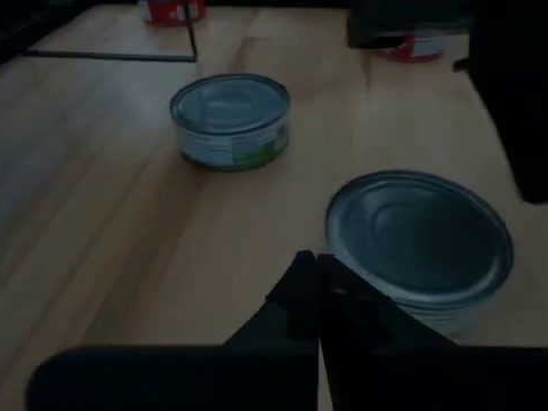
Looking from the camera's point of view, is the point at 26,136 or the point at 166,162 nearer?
the point at 166,162

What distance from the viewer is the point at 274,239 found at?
21.1 cm

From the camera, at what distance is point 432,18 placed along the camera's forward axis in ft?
0.424

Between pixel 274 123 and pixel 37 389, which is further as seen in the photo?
pixel 274 123

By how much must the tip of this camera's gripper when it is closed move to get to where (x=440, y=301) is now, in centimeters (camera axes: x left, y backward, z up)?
(-5.2, -3.7, -1.9)

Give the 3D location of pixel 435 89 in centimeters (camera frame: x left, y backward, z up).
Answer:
(-14.9, -33.4, 10.7)

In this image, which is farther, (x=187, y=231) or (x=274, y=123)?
(x=274, y=123)

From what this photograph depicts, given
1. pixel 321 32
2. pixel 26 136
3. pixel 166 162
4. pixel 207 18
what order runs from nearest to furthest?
pixel 166 162 < pixel 26 136 < pixel 321 32 < pixel 207 18

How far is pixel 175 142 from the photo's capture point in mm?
285

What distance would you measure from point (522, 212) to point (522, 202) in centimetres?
1.0

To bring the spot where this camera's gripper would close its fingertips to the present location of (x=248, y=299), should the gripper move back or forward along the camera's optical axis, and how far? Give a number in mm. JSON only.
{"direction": "forward", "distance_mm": 74}

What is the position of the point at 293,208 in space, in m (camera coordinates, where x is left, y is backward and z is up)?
(-0.013, -0.228, -0.002)

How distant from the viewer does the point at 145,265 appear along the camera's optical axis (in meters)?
0.201

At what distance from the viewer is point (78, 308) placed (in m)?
0.183

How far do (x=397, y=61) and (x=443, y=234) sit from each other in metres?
0.268

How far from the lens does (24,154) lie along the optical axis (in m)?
0.280

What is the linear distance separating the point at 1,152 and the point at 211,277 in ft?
0.680

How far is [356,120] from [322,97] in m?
0.046

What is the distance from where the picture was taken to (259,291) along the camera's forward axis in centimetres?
18.6

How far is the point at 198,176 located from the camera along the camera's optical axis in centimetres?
25.4

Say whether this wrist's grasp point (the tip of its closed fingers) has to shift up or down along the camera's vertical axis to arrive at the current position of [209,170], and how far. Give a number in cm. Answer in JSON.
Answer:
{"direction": "up", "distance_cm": 4.4}

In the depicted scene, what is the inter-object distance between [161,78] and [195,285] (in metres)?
0.251

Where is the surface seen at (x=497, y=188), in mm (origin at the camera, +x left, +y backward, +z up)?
(-146, -235, 11)

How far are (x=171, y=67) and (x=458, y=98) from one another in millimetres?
279

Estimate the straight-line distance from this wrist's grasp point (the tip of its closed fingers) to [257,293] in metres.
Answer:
0.083

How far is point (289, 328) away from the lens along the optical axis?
2.48 inches

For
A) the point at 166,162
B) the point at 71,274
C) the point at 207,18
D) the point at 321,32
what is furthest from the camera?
the point at 207,18
